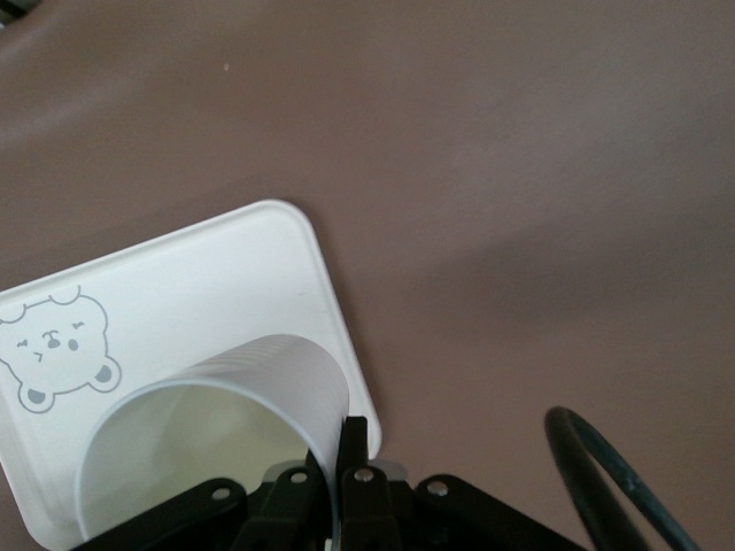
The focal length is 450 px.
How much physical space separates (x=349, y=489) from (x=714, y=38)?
1.250 ft

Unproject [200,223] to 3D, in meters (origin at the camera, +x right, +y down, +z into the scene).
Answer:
(-0.126, -0.040, 0.329)

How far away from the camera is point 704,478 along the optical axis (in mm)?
334

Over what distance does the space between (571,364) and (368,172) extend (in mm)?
210

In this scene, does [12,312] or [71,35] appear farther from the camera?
[12,312]

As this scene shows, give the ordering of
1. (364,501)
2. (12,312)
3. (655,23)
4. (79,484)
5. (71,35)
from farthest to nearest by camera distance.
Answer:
1. (12,312)
2. (71,35)
3. (655,23)
4. (79,484)
5. (364,501)

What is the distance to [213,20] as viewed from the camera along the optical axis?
32.9 cm

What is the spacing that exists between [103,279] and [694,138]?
1.493ft

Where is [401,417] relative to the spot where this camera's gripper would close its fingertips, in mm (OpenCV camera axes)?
(35, 50, 183)

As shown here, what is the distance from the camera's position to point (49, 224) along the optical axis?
1.156 ft

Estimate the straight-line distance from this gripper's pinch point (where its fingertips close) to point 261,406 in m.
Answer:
0.052

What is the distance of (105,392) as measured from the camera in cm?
36.1

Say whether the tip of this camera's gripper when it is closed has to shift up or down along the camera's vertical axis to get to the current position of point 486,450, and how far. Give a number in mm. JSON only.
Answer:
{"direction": "down", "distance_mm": 75}

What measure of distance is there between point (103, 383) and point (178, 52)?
269 millimetres

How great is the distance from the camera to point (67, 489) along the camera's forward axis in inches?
14.57

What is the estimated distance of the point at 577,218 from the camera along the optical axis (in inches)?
12.73

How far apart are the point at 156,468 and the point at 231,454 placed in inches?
1.29

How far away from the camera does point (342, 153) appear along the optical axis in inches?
13.03

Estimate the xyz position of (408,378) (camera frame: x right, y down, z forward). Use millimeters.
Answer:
(29, 78, 343)

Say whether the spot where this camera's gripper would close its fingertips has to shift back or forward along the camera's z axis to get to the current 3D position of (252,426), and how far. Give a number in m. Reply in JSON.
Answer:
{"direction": "forward", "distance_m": 0.031}

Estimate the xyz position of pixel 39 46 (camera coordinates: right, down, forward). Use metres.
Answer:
(-0.254, -0.178, 0.339)

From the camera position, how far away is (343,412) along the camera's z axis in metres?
0.178

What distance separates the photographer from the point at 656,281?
32.4cm

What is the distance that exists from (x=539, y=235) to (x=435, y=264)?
0.257 feet

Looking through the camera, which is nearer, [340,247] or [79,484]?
[79,484]

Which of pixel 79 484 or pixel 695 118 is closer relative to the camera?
pixel 79 484

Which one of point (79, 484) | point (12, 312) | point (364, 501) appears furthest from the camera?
point (12, 312)
